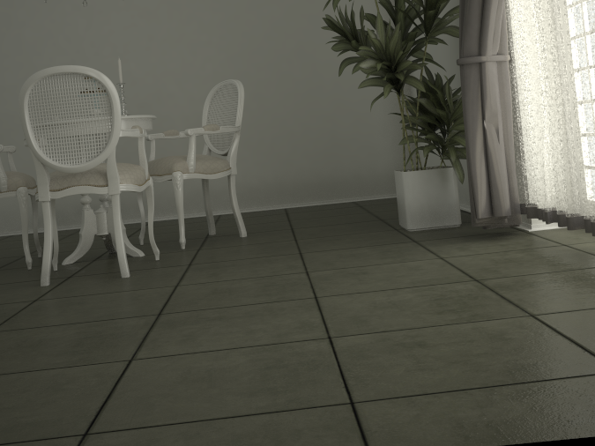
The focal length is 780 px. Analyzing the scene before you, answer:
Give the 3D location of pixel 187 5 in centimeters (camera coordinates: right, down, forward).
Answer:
(-101, -197, 692)

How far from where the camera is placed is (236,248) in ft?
15.3

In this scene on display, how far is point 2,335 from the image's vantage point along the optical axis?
2.89 meters

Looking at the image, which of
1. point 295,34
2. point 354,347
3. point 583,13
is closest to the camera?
point 354,347

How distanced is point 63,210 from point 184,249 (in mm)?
2613

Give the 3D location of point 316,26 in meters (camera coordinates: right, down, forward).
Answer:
(0.18, -1.80, 6.99)

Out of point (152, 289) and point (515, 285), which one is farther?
point (152, 289)

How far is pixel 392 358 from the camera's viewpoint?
2114 mm

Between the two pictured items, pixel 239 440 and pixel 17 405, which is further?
pixel 17 405

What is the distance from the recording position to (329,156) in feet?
23.3

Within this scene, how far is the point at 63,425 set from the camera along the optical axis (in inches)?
73.3

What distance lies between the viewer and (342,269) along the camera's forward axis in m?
3.57

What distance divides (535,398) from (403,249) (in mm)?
2294

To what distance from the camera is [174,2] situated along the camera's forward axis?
6.91m

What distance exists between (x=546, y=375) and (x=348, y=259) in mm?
2013

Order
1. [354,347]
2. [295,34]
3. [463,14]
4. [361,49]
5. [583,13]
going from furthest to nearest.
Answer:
1. [295,34]
2. [361,49]
3. [463,14]
4. [583,13]
5. [354,347]

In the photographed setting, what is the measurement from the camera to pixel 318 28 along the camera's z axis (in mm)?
6994

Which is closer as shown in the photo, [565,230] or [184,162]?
[565,230]

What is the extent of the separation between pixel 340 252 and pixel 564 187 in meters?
1.21

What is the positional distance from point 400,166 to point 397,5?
244cm

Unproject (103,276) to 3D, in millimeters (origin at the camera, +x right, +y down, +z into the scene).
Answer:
(-984, 264, 4065)

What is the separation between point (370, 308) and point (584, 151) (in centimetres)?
116

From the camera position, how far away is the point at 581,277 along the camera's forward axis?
289 cm
